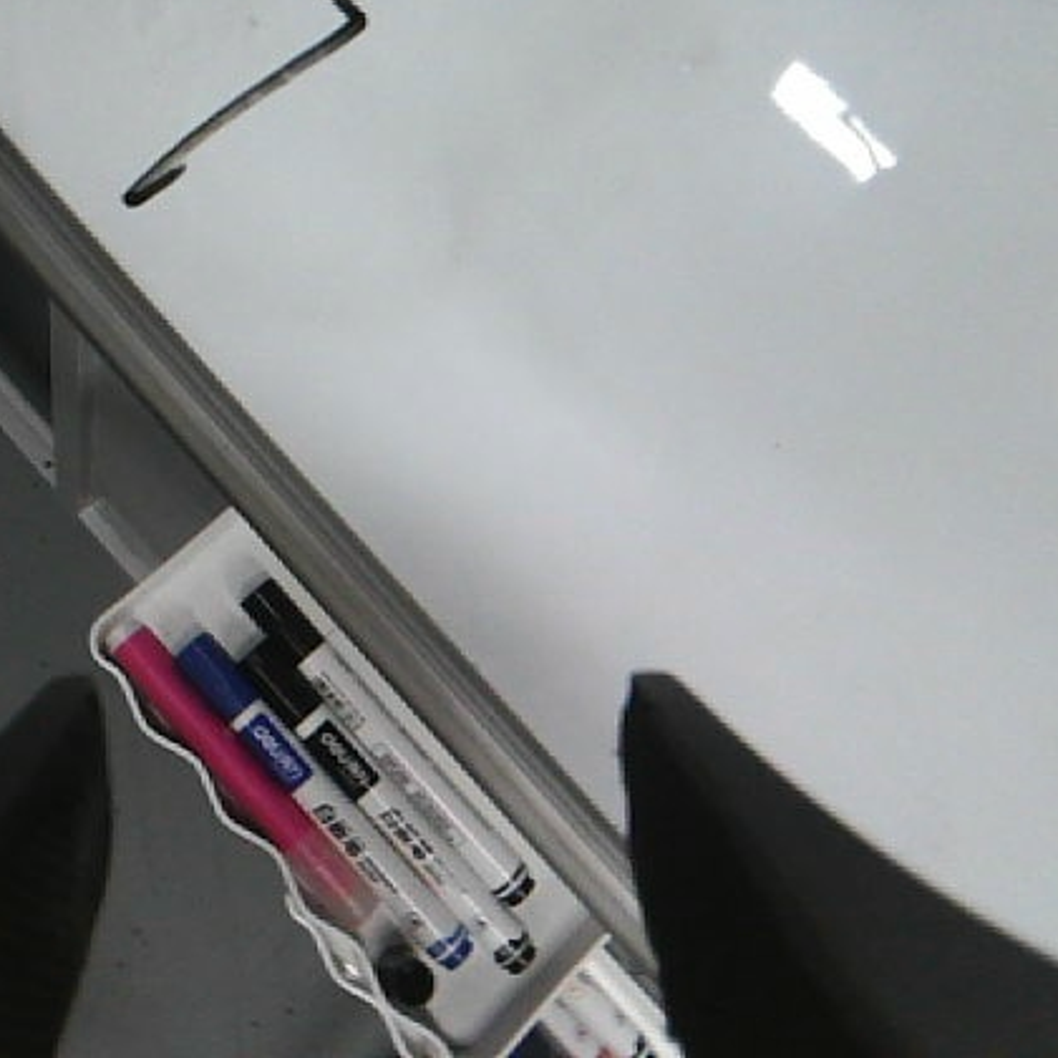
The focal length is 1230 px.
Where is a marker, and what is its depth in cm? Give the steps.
Pixel: (426, 920)
Edges: (185, 645), (462, 962)
Span in the image = sqrt((462 - 185)^2 + (962 - 645)^2) = 421 px
True span: about 14.4 cm
Depth = focal length * true span / span in the image = 1230 * 14.4 / 421 = 42.1 cm
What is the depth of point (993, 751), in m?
0.254
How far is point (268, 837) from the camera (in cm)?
42.9
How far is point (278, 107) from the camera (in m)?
0.281
